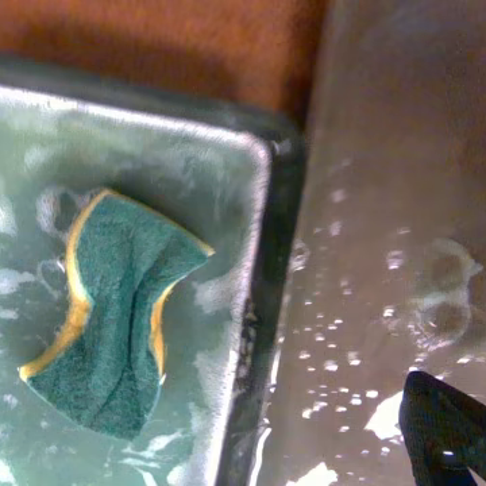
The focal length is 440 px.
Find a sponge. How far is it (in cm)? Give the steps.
Position in the image: (134, 251)
Edges: (74, 420), (152, 211)
Apparent size = sqrt((152 - 74)**2 + (420 - 211)**2) = 223 px
Actual size ~ 11.4 cm
Distance = focal length * actual size / apparent size = 440 * 11.4 / 223 = 22.5 cm
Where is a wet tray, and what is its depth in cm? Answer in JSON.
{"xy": [29, 134], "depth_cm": 23.1}
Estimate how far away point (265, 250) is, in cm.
25.5
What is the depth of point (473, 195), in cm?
28.9
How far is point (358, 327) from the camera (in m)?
0.28
